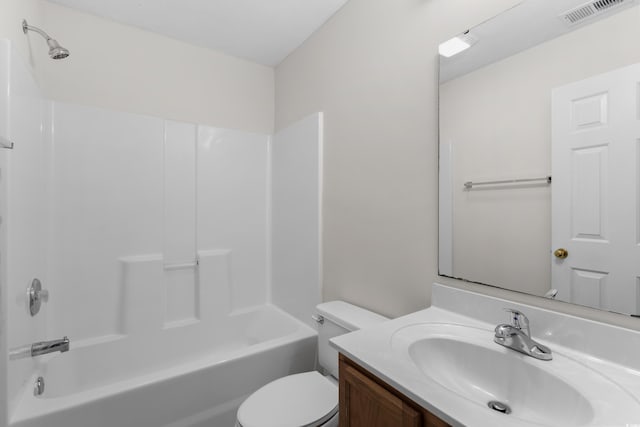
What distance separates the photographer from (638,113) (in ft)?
2.62

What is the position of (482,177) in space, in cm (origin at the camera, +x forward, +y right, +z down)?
(115, 61, -14)

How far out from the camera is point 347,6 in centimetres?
178

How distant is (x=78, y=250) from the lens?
74.7 inches

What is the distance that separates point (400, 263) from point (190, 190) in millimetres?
1623

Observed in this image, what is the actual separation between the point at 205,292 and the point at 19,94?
1.54 metres

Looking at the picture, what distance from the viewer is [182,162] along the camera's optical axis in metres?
2.24

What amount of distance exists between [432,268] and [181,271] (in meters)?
1.77

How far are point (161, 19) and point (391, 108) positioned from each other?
164cm

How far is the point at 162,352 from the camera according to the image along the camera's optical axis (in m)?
2.12

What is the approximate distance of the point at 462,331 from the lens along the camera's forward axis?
41.9 inches

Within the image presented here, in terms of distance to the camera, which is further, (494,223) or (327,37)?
(327,37)

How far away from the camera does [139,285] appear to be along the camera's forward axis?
2049 millimetres

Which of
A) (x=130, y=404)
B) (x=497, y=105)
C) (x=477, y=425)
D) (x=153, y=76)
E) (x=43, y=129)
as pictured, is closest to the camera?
(x=477, y=425)

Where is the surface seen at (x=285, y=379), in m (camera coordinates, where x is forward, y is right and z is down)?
(1.51, -0.17, 0.82)

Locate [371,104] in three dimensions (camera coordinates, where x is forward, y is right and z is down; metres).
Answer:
(1.62, 0.27, -0.58)

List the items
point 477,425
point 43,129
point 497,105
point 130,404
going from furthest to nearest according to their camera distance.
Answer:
1. point 43,129
2. point 130,404
3. point 497,105
4. point 477,425

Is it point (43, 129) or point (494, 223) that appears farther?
point (43, 129)

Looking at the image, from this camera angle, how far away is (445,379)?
0.96m

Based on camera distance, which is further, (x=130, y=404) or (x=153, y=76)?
(x=153, y=76)

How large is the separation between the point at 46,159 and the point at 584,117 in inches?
100

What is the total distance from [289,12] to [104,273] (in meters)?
2.02

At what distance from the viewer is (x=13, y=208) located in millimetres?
1254
